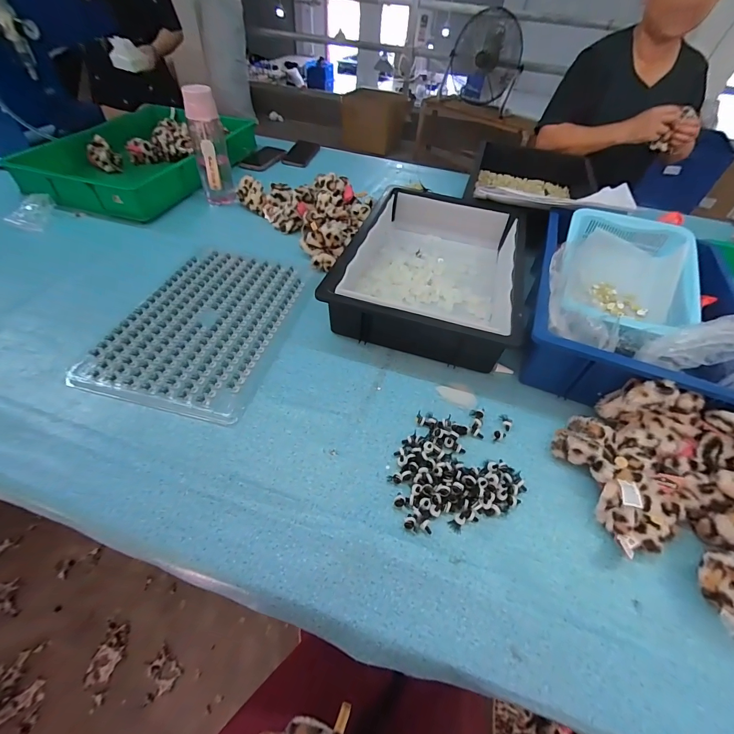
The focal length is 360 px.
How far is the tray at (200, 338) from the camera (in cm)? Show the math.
Edges: (66, 382), (304, 279)
Actual size: about 44.9 cm
Size in the image = sqrt((304 - 66)^2 + (382 - 279)^2) = 259 px
Distance = focal length * actual size / size in the image = 360 * 44.9 / 259 = 62.4 cm
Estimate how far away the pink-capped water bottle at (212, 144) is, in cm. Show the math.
Edges: (196, 84), (223, 205)
Actual size: about 28.9 cm
Size in the image = sqrt((223 - 196)^2 + (205 - 84)^2) = 124 px
Distance = focal length * actual size / size in the image = 360 * 28.9 / 124 = 83.9 cm
